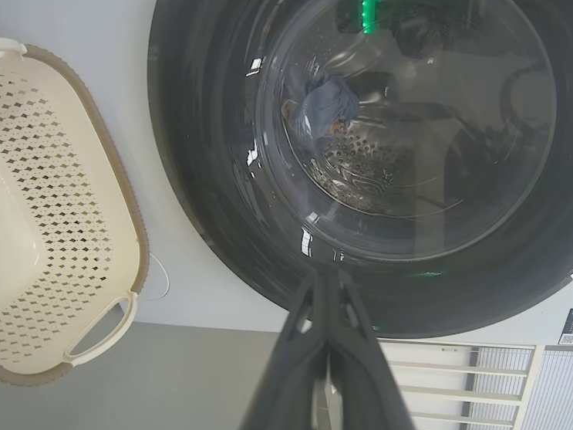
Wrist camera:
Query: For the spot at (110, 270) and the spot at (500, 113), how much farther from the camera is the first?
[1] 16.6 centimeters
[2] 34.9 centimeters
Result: [1] 16.6 centimeters
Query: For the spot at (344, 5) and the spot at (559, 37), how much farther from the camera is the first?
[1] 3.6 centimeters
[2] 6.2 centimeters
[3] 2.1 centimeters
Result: [2] 6.2 centimeters
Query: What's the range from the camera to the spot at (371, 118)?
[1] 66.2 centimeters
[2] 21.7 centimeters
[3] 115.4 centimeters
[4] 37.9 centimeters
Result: [4] 37.9 centimeters
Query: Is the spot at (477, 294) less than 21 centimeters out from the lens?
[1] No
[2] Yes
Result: [1] No
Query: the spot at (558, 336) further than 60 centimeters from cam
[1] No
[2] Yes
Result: [1] No
